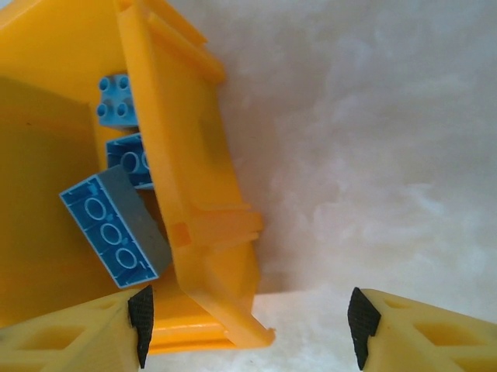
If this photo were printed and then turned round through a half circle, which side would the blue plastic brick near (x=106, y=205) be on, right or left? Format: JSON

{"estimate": "right"}

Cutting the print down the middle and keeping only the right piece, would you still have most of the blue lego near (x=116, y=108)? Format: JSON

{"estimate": "no"}

